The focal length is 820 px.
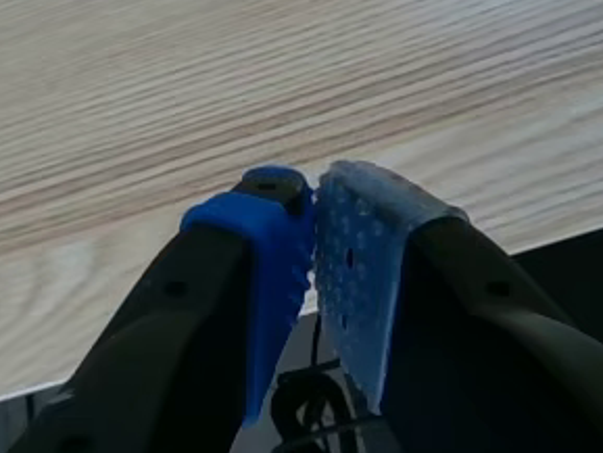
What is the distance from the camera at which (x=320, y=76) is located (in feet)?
0.704

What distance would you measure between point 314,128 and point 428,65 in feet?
0.110

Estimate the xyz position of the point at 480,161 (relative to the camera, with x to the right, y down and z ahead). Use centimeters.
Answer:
(4.5, -1.7, 20.9)

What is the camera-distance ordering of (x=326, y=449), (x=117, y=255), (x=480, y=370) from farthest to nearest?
(x=326, y=449), (x=117, y=255), (x=480, y=370)

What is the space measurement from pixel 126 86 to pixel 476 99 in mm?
93

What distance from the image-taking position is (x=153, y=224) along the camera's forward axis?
0.706 feet

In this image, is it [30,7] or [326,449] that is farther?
[326,449]

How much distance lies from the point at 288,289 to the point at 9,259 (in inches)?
5.17

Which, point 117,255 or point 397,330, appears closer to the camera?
point 397,330

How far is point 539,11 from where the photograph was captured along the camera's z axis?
0.211 m

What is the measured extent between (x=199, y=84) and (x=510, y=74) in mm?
81

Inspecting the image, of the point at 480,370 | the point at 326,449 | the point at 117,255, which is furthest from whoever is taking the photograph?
the point at 326,449

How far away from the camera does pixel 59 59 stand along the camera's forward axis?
22.2 cm

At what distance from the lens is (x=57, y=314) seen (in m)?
0.215

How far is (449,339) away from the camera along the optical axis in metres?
0.087

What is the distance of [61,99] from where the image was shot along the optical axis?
0.220 m

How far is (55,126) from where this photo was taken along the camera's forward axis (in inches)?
8.66

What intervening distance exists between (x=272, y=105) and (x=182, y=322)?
0.140 metres

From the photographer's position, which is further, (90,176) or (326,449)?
(326,449)

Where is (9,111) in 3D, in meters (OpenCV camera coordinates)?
(-0.081, -0.032, 0.222)

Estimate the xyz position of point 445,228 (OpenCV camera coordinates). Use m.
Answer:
(0.016, 0.000, 0.092)

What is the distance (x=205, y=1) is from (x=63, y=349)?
101 millimetres

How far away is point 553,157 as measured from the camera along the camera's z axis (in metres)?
0.207
